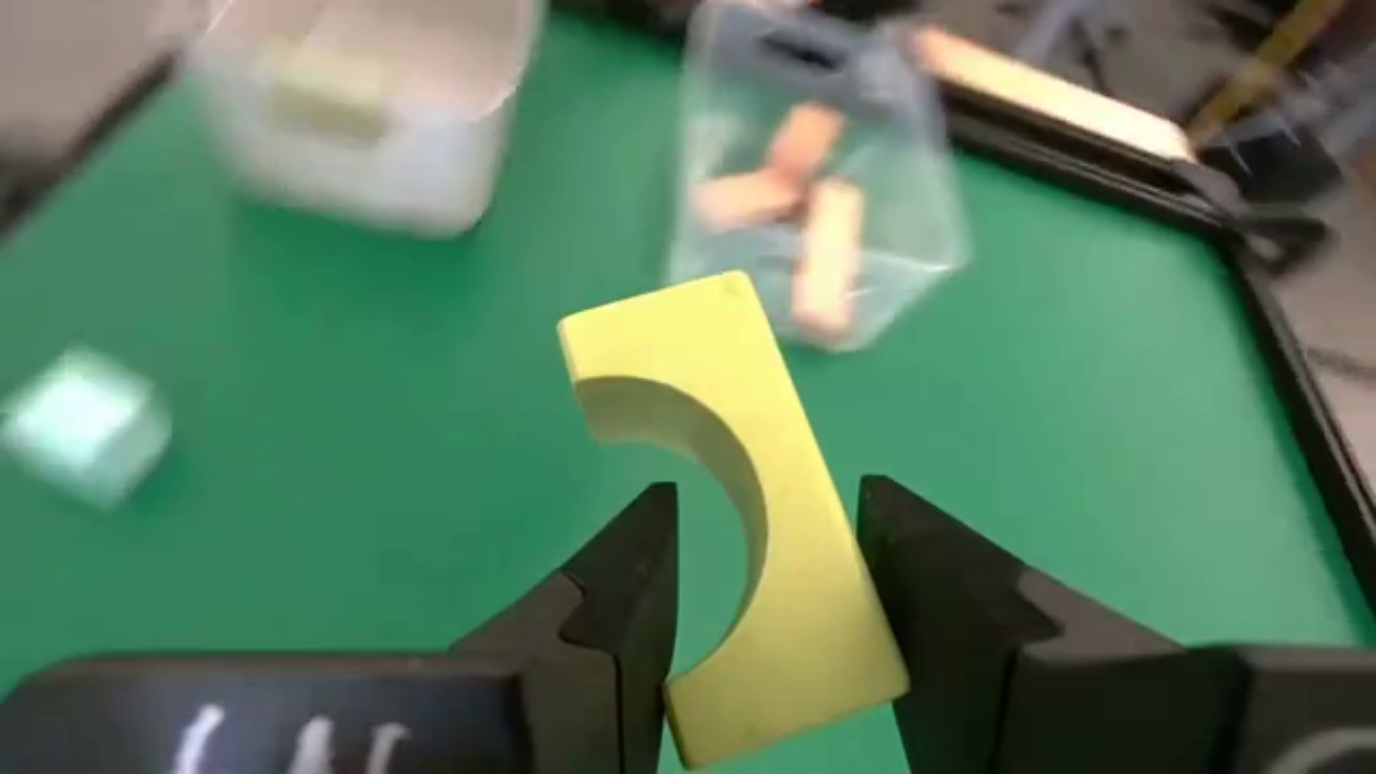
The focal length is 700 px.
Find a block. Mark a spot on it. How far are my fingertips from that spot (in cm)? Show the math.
Where the fingertips would meet: at (758, 509), depth ≈ 10.9 cm
Block: at (843, 201), depth ≈ 42.7 cm
Forward = object depth - fingertip depth = 42.7 - 10.9 = 31.8 cm
Right of the fingertips ≈ 8.3 cm
Down from the fingertips ≈ -13.6 cm
Total distance = sqrt(forward^2 + right^2 + down^2) = sqrt(31.8^2 + 8.3^2 + (-13.6)^2) = 35.6 cm
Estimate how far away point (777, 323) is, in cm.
37.2
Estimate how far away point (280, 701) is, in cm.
3.5
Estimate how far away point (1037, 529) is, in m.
0.359
